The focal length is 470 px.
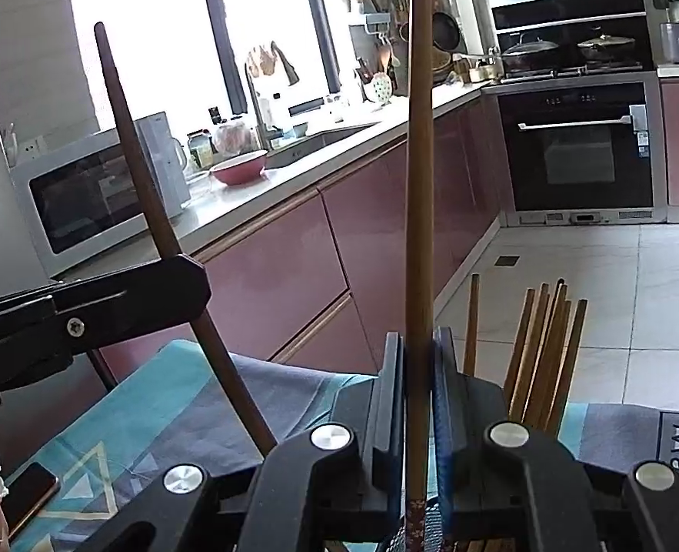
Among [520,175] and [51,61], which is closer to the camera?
[51,61]

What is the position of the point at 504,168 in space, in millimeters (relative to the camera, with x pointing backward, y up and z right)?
(-2250, 544, 835)

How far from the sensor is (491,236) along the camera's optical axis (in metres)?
2.334

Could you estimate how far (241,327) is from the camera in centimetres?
102.0

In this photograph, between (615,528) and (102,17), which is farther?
(102,17)

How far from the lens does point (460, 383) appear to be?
0.314 ft

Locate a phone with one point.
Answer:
(30, 496)

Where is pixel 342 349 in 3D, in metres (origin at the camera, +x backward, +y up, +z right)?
(-1.323, -0.206, 0.006)

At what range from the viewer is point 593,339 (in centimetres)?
142.6

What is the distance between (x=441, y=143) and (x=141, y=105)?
3.873 ft

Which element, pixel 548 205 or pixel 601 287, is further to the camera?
pixel 548 205

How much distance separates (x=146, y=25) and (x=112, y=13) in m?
0.151

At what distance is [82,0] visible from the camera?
118.2 cm

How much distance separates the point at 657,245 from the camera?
1767 mm

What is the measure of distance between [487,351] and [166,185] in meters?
1.172

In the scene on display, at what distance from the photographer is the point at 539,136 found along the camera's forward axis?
6.772ft

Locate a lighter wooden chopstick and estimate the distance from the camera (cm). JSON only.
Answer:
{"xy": [419, 158], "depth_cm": 10.8}

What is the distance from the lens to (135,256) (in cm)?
86.9

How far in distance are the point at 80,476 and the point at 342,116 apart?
1.899 meters
